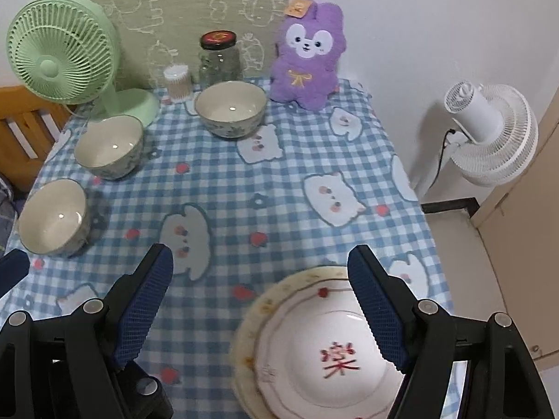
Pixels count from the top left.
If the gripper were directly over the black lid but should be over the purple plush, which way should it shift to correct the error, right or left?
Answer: Right.
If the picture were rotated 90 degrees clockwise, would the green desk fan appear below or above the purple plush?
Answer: Above.
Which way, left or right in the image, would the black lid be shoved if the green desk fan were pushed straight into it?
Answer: Right.
